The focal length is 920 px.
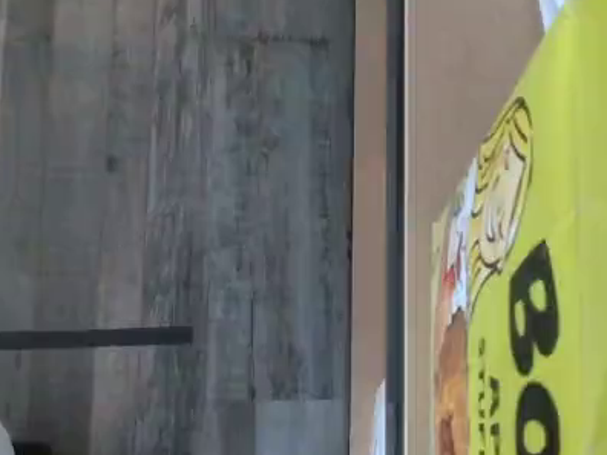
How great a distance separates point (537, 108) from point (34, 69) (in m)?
1.01

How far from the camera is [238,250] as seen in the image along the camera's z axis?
1.04 m

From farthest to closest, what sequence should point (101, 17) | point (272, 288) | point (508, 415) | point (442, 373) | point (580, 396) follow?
point (101, 17)
point (272, 288)
point (442, 373)
point (508, 415)
point (580, 396)

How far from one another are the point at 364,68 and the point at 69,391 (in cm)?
46.7

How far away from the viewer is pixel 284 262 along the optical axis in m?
1.03

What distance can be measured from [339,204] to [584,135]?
912mm

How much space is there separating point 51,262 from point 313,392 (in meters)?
0.32

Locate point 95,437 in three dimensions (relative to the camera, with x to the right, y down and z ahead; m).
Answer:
(-0.217, 0.220, 0.983)

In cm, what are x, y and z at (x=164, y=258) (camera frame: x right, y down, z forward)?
(-15.2, 3.4, 103.5)

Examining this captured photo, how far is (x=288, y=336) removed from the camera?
1009mm

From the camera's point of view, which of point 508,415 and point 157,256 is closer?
point 508,415

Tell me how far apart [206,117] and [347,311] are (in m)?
0.28

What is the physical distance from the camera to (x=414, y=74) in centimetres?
31.0

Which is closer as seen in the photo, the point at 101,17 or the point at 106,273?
the point at 106,273

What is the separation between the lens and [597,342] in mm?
129

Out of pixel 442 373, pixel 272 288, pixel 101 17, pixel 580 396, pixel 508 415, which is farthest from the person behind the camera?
pixel 101 17

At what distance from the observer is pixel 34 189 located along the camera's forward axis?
106.0cm

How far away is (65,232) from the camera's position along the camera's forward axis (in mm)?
1045

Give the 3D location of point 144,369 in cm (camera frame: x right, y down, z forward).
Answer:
(-16.9, 15.3, 100.2)

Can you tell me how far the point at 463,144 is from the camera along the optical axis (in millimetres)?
302

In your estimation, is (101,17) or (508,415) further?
(101,17)

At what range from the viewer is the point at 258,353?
1.00m

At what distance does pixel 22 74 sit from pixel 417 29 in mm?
868
